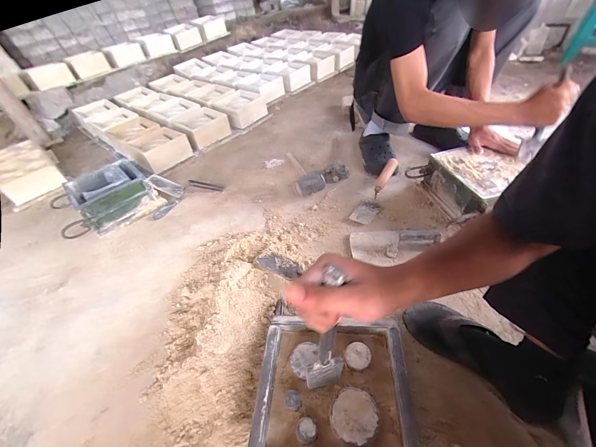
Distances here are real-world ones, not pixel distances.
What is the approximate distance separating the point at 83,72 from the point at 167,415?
5.918 ft

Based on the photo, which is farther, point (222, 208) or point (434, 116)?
point (222, 208)

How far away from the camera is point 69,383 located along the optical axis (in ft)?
1.891

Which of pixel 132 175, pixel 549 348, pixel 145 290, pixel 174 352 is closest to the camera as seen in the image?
pixel 549 348

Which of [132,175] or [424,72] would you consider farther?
[132,175]

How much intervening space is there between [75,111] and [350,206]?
149.8cm

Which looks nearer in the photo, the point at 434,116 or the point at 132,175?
the point at 434,116

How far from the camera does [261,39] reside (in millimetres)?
2009

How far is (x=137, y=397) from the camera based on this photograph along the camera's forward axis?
54.7cm

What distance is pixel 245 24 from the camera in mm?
1941

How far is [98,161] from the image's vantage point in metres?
1.179

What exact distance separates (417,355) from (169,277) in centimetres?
65.7

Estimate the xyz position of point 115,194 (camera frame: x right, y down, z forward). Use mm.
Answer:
(-586, -95, 845)

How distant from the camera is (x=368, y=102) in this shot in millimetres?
1062

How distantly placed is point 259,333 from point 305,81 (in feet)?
5.676

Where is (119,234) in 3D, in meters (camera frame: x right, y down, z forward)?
(-0.577, 0.034, 0.851)

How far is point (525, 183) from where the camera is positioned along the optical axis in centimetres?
31.0

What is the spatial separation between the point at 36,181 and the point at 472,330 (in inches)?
59.31

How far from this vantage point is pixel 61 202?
0.898 metres

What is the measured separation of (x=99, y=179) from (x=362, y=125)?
104.5 cm

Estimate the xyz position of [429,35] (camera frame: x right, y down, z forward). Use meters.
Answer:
(0.345, -0.491, 0.684)

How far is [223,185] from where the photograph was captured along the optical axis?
1030mm

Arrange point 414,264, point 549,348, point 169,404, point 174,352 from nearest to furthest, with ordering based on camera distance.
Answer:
point 414,264, point 549,348, point 169,404, point 174,352
